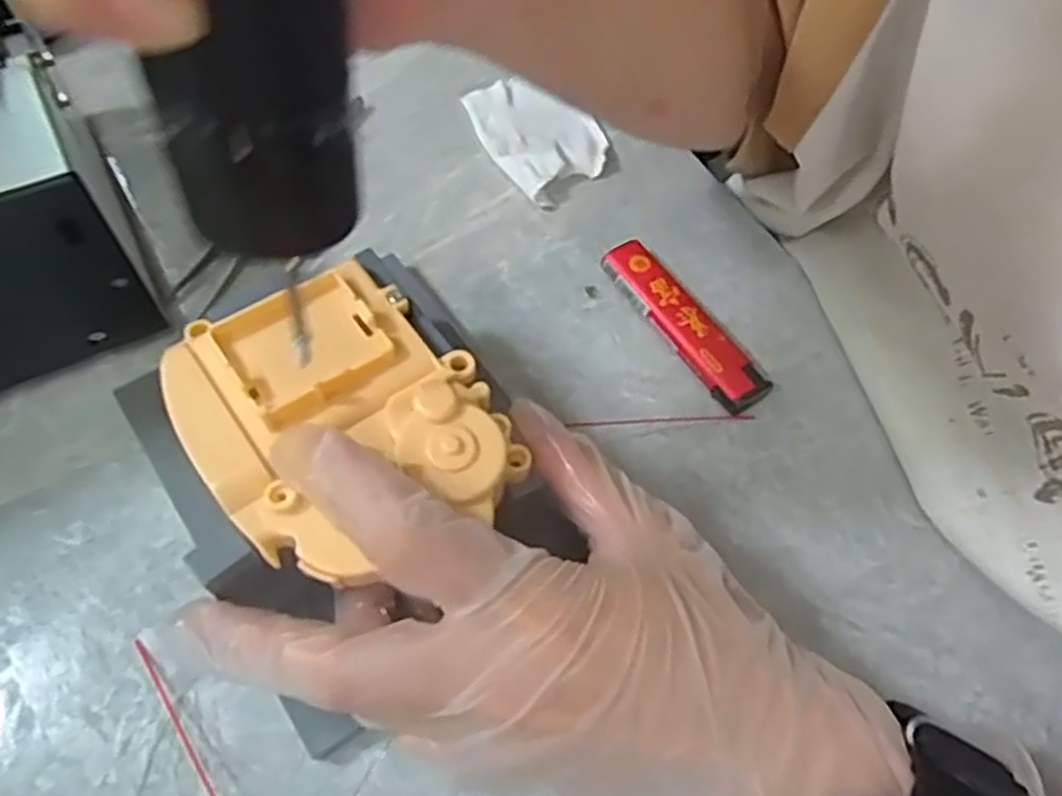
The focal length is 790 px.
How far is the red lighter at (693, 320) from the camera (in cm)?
29.4
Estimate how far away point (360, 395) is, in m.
0.204
